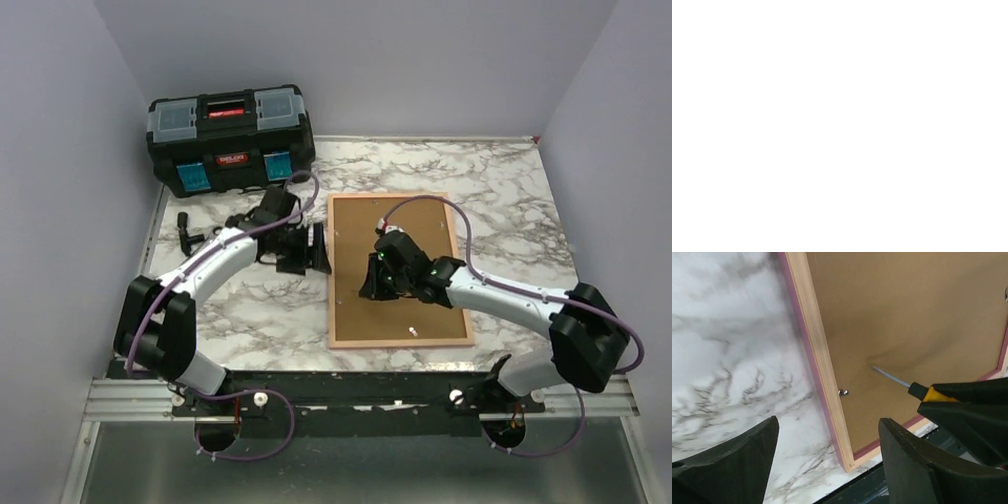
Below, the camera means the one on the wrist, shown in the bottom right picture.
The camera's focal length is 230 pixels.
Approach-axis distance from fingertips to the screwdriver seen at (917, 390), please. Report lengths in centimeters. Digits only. 6.2
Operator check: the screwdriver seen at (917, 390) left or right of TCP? right
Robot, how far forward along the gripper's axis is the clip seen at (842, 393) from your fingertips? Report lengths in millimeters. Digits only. 81
